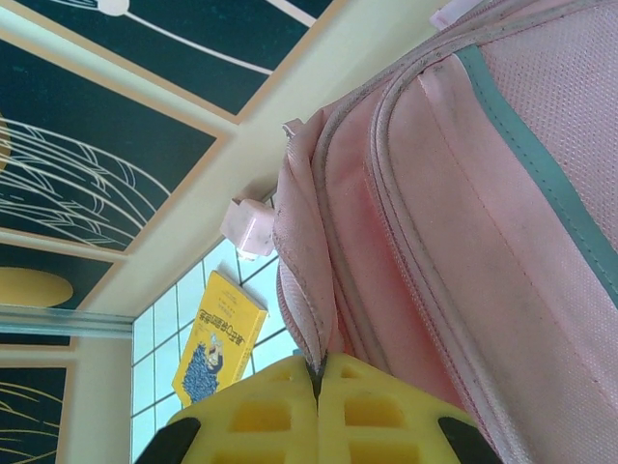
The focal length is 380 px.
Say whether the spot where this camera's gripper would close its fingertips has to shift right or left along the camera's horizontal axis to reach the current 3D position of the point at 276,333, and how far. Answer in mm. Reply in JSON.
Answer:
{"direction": "left", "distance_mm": 44}

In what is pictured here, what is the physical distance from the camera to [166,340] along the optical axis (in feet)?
2.356

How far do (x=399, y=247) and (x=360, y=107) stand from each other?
59 mm

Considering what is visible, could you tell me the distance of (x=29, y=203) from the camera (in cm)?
52.5

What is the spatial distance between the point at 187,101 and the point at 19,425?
66.5 centimetres

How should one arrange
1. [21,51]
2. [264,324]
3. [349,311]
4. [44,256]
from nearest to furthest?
[349,311], [21,51], [264,324], [44,256]

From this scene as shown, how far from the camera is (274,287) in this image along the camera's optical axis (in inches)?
20.39

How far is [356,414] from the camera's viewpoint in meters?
0.070

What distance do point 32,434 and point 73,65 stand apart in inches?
26.10

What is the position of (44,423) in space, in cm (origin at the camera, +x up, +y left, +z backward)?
(-34.9, 49.0, -70.2)

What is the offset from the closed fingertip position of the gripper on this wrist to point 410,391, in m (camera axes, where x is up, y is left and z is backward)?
(0.005, -0.017, 0.022)

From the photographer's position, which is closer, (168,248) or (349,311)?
(349,311)

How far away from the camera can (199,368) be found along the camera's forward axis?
587mm

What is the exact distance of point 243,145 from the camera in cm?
51.9

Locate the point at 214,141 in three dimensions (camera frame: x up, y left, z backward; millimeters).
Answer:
(125, 124, -504)

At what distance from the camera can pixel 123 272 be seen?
718 mm

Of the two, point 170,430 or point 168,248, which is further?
point 168,248

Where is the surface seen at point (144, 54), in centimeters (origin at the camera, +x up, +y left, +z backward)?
(18.7, 16.9, -38.9)

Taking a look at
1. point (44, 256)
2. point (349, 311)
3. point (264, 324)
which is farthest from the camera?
point (44, 256)

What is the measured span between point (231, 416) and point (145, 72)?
428 millimetres

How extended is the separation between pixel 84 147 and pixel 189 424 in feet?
1.643

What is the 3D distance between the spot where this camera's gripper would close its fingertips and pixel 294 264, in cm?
2.8

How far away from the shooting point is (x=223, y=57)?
41.1 cm

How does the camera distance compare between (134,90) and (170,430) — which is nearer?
(170,430)

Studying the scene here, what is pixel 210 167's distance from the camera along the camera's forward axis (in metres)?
0.541

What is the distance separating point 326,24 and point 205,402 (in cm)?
42.2

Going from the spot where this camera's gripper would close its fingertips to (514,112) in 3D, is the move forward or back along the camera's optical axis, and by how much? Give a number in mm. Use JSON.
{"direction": "forward", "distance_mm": 75}
